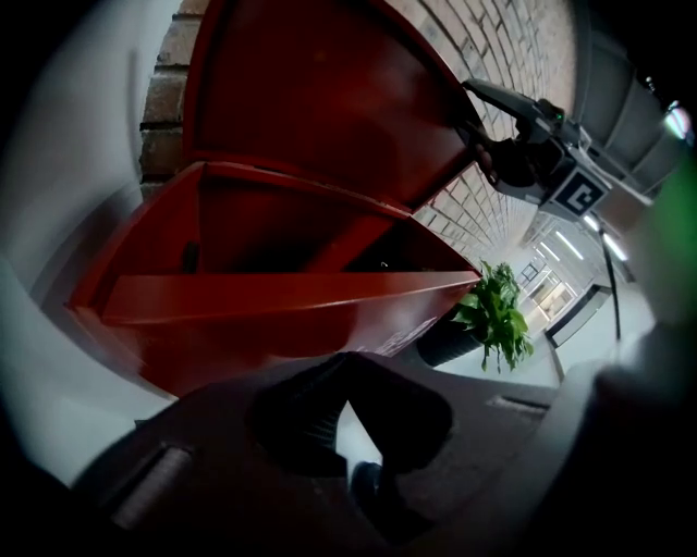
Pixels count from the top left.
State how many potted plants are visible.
One potted plant

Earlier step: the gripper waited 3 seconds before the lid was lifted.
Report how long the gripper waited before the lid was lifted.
3 seconds

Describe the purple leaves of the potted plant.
The plant's leaves are green, not purple.

depth check: the potted plant at (496, 316) vs the surface at (464, 234), which is farther
The surface at (464, 234).

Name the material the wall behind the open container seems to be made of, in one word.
Brick

